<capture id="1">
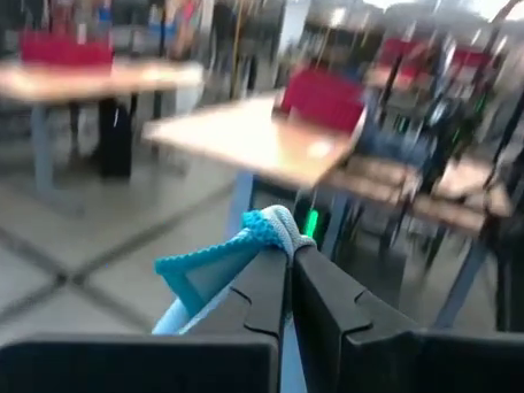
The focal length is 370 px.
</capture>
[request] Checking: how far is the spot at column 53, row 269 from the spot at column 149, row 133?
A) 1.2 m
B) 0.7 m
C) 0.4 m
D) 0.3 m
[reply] A
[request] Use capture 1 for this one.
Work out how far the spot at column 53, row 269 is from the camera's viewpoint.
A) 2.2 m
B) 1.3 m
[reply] A
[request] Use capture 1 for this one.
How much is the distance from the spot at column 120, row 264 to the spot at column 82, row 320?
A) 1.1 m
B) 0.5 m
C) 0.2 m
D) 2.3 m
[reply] B
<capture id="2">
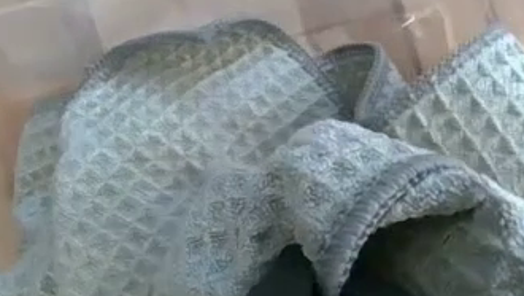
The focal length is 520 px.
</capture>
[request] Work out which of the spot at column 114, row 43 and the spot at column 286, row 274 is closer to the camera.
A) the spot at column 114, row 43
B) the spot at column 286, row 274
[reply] B
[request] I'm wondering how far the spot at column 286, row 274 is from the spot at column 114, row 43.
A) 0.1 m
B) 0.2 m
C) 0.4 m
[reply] B
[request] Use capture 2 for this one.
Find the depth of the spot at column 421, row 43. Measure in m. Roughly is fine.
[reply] 0.2 m.
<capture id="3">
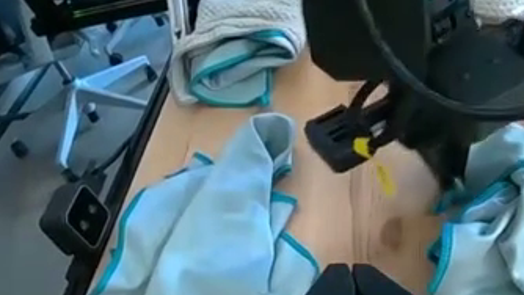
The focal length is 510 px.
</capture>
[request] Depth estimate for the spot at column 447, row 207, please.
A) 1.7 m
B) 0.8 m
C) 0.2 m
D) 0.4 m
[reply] D
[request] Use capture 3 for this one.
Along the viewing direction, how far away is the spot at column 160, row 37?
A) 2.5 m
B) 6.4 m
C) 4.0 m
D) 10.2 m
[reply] A
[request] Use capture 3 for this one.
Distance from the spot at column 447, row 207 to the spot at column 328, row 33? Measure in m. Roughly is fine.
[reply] 0.2 m.
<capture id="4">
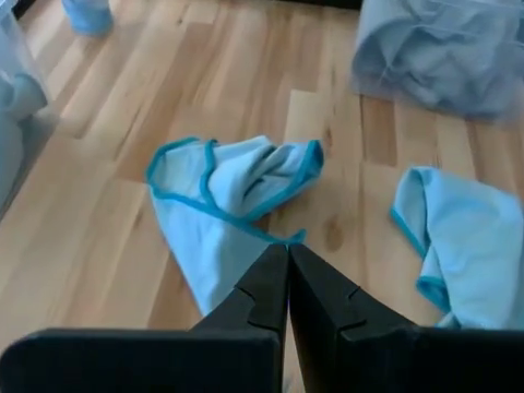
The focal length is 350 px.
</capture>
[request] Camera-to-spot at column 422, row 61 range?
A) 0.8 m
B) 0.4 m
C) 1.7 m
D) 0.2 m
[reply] B
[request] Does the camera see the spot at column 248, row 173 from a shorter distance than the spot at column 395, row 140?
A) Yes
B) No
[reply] A
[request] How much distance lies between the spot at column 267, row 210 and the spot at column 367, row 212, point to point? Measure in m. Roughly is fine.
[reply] 0.1 m.
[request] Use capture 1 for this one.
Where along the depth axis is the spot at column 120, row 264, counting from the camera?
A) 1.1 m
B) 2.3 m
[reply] B
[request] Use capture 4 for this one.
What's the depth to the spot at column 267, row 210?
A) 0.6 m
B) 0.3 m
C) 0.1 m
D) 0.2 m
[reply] B
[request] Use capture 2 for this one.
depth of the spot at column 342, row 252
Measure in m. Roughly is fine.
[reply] 0.1 m.
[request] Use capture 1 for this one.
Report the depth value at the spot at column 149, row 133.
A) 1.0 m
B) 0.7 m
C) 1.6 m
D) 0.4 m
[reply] C
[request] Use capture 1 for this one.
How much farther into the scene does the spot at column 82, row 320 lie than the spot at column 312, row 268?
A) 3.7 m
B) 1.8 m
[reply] B
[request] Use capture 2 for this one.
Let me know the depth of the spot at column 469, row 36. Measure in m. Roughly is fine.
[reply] 0.2 m.
